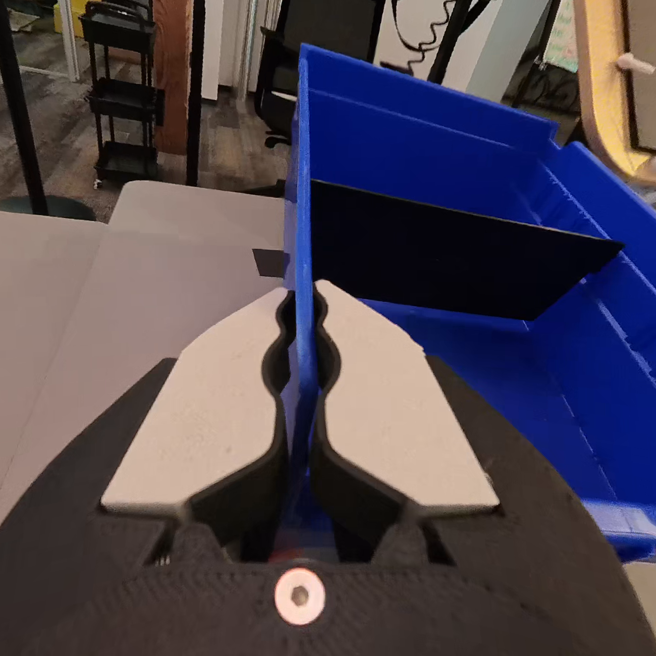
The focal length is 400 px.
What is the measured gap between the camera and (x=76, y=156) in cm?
207.5

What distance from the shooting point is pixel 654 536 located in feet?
0.478

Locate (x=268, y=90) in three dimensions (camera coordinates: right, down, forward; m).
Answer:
(-0.293, -1.131, 1.868)

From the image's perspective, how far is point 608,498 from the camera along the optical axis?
0.718 feet

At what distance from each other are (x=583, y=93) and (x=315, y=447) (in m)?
0.374

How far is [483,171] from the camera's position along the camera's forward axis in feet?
1.115

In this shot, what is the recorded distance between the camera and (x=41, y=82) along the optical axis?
2.838m

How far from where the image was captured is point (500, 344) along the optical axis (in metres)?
0.279

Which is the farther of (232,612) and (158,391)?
(158,391)

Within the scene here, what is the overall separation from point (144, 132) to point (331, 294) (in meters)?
2.065

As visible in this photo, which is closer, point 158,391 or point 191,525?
point 191,525

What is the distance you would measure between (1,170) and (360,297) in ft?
7.513

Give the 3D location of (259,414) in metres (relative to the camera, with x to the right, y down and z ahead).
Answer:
(-0.014, 0.017, 0.078)

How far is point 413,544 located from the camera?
2.32 inches

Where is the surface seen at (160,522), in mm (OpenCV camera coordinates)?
(-26, 30, 60)

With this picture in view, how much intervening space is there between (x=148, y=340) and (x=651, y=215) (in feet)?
1.057

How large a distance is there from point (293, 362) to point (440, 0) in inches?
166.12

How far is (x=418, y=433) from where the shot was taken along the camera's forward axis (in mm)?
77

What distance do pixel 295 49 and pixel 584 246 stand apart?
1.945m

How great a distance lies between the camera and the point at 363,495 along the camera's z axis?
0.068 m
